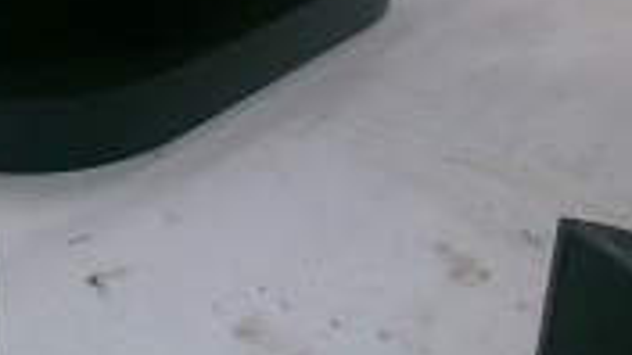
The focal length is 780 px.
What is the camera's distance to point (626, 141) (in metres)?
0.34

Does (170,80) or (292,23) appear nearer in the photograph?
(170,80)

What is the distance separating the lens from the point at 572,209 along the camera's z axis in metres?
0.29

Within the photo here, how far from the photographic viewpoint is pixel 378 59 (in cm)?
38.4

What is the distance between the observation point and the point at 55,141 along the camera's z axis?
0.27m

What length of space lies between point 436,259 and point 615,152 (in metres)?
0.11

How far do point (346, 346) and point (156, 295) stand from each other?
59mm

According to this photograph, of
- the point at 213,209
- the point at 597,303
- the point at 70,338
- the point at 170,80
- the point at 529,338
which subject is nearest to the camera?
the point at 597,303

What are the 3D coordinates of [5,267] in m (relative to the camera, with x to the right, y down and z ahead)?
(-0.099, 0.028, 0.235)

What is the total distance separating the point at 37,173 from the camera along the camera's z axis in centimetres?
28.0

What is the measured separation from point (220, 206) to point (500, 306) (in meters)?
0.10

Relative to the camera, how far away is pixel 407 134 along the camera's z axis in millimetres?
326

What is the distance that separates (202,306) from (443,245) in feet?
0.28

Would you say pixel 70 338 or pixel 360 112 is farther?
pixel 360 112

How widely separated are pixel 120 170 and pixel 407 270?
0.368 ft

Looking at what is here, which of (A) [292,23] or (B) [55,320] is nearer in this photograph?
(B) [55,320]

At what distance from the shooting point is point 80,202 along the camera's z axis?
0.879 feet

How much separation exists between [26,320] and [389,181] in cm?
14.2

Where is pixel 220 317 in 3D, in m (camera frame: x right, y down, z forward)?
(-0.028, 0.042, 0.227)

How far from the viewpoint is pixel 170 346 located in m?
0.21

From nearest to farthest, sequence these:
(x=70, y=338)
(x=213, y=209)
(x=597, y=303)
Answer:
1. (x=597, y=303)
2. (x=70, y=338)
3. (x=213, y=209)

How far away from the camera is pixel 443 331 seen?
23.3 cm

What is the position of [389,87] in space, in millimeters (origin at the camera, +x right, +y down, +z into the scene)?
(31, -39, 359)
